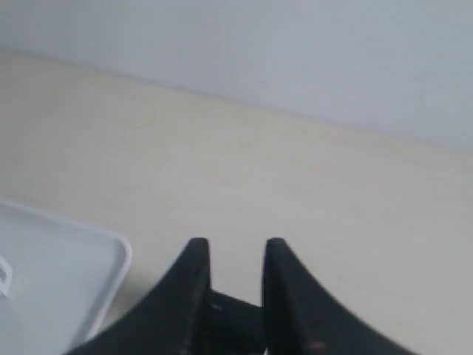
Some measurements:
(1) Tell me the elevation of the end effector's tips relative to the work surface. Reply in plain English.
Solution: To bring its tips level with the work surface, the hand must descend 0.269 meters.
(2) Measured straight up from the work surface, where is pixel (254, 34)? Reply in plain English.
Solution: Pixel (254, 34) is 0.129 meters above the work surface.
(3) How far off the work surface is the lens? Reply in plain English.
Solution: The camera is 0.382 meters above the work surface.
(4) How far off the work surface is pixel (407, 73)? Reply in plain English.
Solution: Measured up from the work surface, pixel (407, 73) is at 0.114 meters.
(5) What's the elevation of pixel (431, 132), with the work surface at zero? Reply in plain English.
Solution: Measured up from the work surface, pixel (431, 132) is at 0.026 meters.
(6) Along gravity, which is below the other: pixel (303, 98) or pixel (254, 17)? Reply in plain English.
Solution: Of pixel (303, 98) and pixel (254, 17), pixel (303, 98) is lower.
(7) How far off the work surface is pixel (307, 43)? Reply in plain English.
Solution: Relative to the work surface, the height of pixel (307, 43) is 0.130 meters.
